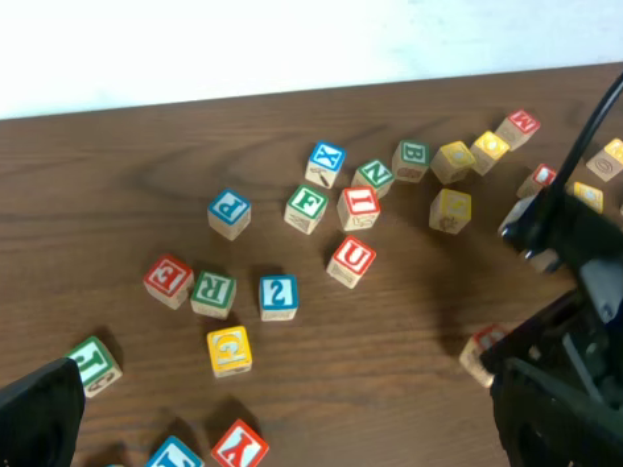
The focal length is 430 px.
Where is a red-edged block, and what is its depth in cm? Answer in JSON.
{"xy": [168, 280], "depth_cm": 35.0}
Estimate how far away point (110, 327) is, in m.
0.358
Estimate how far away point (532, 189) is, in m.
0.447
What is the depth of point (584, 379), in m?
0.215
